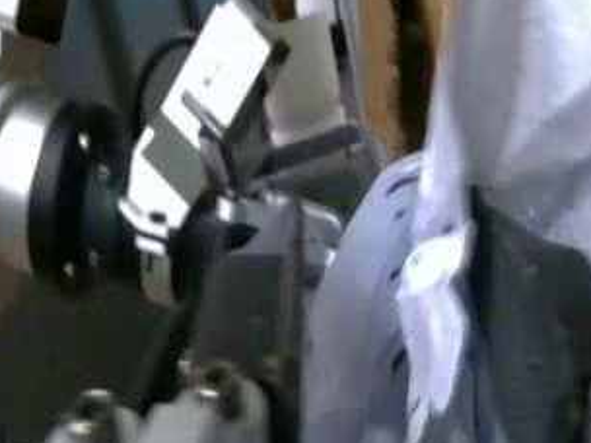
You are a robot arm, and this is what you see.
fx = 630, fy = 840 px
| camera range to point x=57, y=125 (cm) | 28.1 |
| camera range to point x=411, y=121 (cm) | 47.3 |
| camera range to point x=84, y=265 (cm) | 29.3 |
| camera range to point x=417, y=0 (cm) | 46.3 |
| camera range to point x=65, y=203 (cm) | 28.1 |
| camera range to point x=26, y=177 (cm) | 27.8 |
